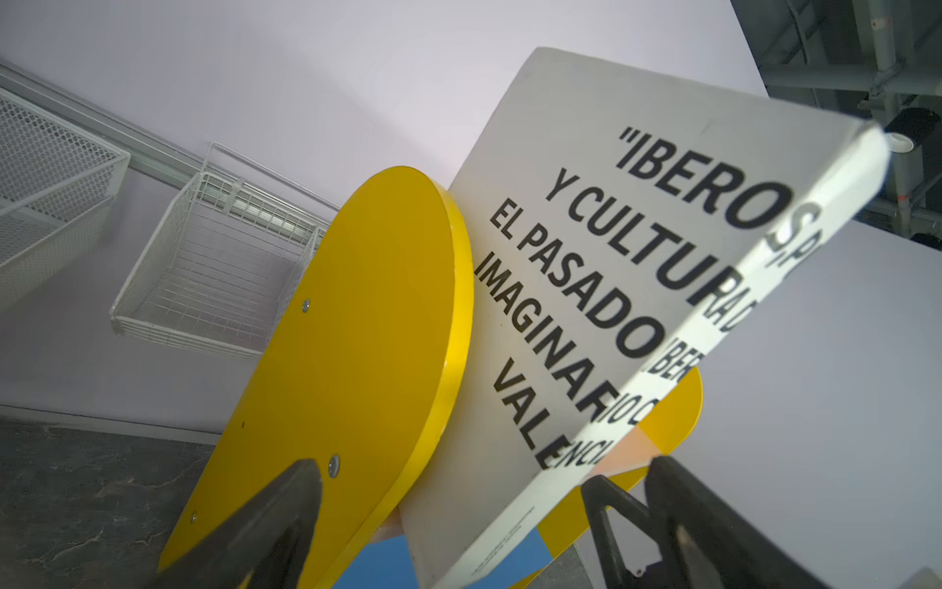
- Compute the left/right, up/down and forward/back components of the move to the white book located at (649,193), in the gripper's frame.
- The gripper should go 5.6 centimetres right, 6.6 centimetres up and 4.5 centimetres forward.
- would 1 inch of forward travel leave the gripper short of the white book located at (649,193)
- yes
